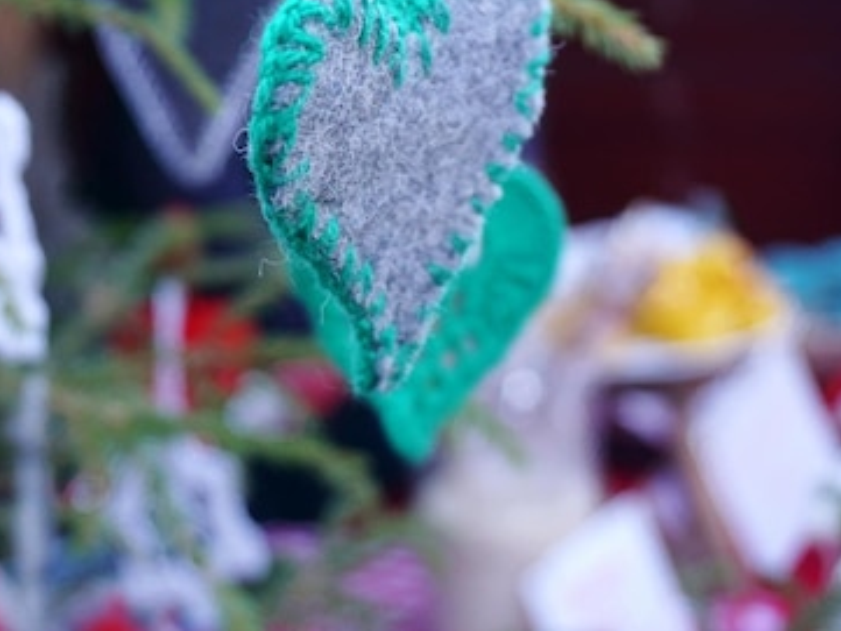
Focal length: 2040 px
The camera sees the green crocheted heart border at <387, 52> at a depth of 44cm.
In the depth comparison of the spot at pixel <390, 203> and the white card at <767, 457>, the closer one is the spot at pixel <390, 203>.
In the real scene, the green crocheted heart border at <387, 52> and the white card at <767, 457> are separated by 66cm, point to point.
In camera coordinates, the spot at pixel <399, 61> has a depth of 44cm.
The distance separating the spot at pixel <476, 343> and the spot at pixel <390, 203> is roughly 12cm.
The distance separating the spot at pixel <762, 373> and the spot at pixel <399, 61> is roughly 68cm.
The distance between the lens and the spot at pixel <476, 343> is 56cm.
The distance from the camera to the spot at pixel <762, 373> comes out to 107cm.
